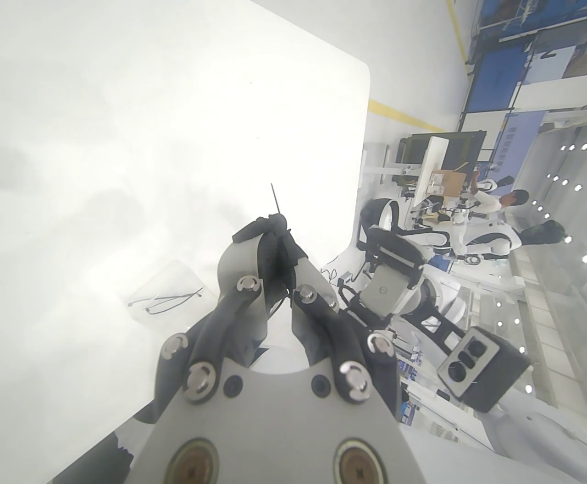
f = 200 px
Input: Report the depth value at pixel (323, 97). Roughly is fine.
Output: roughly 0.5 metres
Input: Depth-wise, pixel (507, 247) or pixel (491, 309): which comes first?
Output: pixel (507, 247)
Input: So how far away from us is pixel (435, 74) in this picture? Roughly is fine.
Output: roughly 3.1 metres
